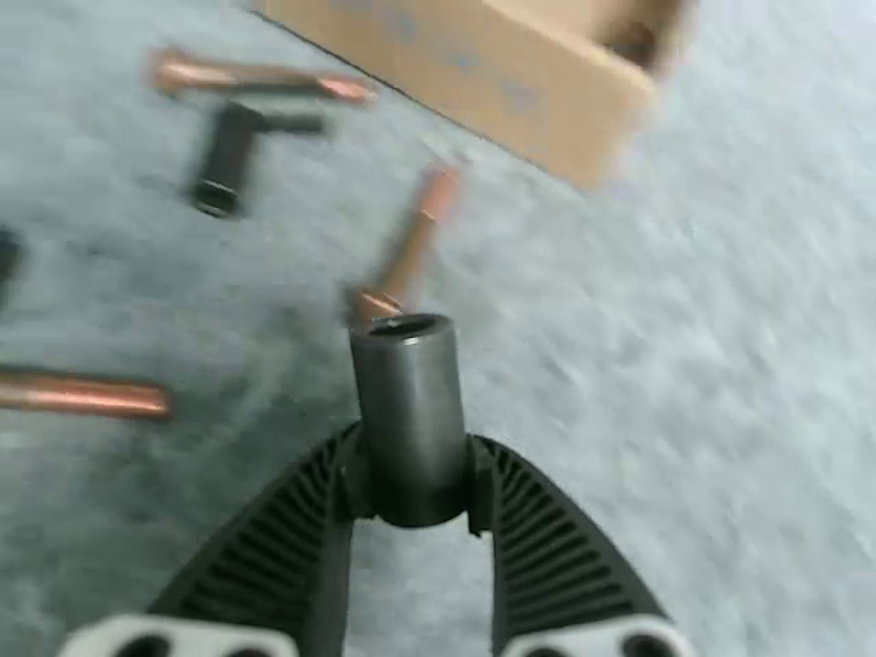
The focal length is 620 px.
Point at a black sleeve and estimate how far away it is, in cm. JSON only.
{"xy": [409, 397], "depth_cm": 10.3}
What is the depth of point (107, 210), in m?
0.19
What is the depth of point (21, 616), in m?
0.14
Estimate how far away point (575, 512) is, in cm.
9.9
